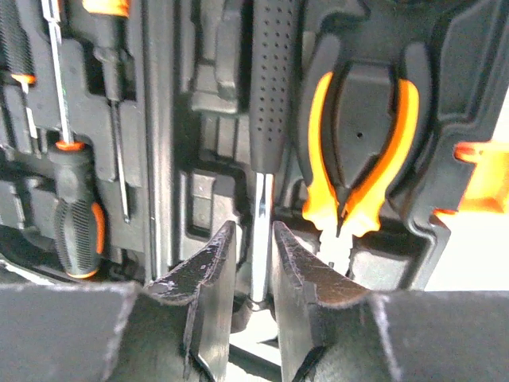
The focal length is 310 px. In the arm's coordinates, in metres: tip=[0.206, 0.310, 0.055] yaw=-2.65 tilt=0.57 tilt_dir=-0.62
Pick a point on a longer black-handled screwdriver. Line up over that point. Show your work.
Longer black-handled screwdriver: at (17, 45)
Where the gripper would land: (264, 206)
Gap right in the picture ~ -0.149 m
Gap up in the picture ~ 0.081 m
Picture right, in the arm's axes = (cos(yaw), sin(yaw)) = (cos(-2.65), sin(-2.65)) = (-0.882, -0.472)
Picture up, in the arm's axes = (-sin(yaw), cos(yaw)) = (0.472, -0.882)
Move = gap right * picture right + gap up * picture up = -0.149 * (-0.882, -0.472) + 0.081 * (0.472, -0.882) = (0.170, -0.001) m
Goal = tip + move = (0.206, 0.310) + (0.170, -0.001) = (0.376, 0.309) m
Distance to move = sqrt(0.170**2 + (-0.001)**2) = 0.170 m
Lined up before moving (within 0.02 m)? 0.170 >= 0.02, so no
